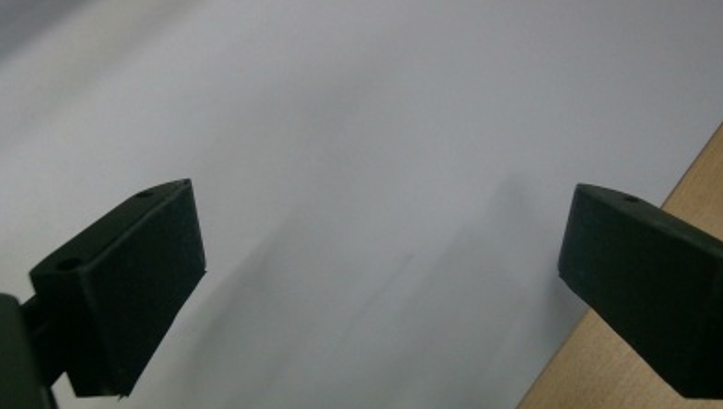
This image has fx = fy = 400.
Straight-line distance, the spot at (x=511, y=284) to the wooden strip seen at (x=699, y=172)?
Approximately 2.8 inches.
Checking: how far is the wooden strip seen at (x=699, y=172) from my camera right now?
Approximately 4.9 inches.
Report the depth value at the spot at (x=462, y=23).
Approximately 5.9 inches.
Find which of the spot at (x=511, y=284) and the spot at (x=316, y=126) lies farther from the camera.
The spot at (x=316, y=126).
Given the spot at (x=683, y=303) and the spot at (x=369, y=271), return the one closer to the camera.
The spot at (x=683, y=303).
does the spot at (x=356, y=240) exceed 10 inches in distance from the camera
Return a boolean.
False
